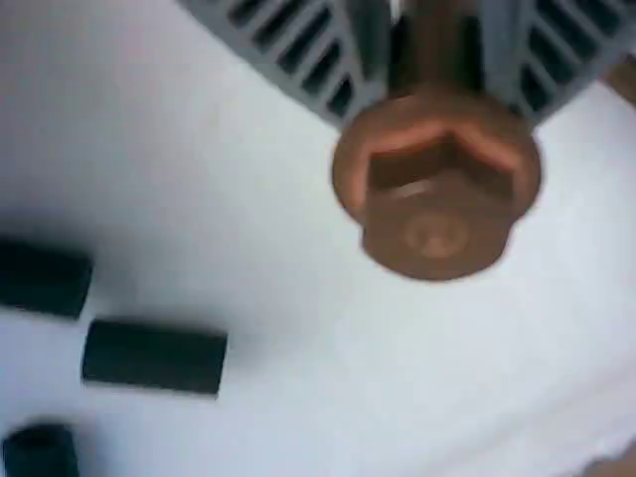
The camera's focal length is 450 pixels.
Prompt: the depth at the spot at (381, 304)? Use millimeters.
Response: Close to 247 mm.

Prompt: If I drew a straight line from the spot at (82, 403) to the spot at (98, 411), how long would it be? Use millimeters.
Response: About 10 mm.

Prompt: Is the spot at (633, 227) at less than 100 mm from the camera?
Response: No

Prompt: how far is the spot at (633, 377) from the spot at (633, 227) in real life
Use millimeters.
Response: Around 78 mm, point to point.

Prompt: What is the depth value of the spot at (98, 411)? Use millimeters.
Response: I'd estimate 251 mm.

Prompt: How far from the camera would you say the spot at (633, 377) is? Use millimeters.
Response: Around 224 mm.

Prompt: What's the z-distance of the spot at (82, 403) from the camera? Use millimeters.
Response: The camera is 251 mm from the spot at (82, 403).

